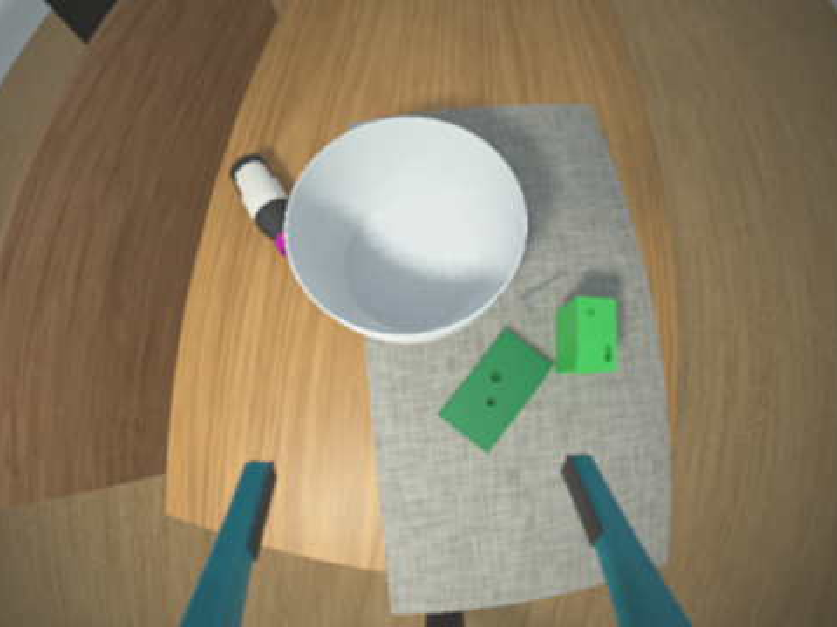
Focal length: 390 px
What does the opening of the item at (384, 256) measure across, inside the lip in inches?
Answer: 6.9
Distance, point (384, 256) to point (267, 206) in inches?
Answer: 5.1
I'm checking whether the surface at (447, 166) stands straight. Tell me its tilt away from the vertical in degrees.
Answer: 9
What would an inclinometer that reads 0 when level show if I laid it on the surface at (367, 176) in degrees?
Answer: 79
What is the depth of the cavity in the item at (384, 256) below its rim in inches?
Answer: 4.4
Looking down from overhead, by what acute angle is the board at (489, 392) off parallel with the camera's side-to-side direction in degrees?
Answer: 52
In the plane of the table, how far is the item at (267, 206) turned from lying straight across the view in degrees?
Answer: 56
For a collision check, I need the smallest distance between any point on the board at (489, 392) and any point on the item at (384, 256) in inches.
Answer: 1.4
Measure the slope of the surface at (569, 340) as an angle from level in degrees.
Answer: 89
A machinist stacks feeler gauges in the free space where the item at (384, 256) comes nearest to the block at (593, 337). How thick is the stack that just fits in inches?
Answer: 2.5
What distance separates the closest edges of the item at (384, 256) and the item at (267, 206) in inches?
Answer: 1.2
